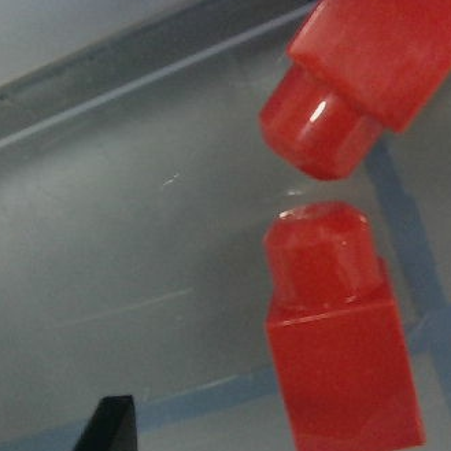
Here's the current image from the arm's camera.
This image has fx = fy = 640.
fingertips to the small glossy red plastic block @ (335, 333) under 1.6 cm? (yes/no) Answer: no
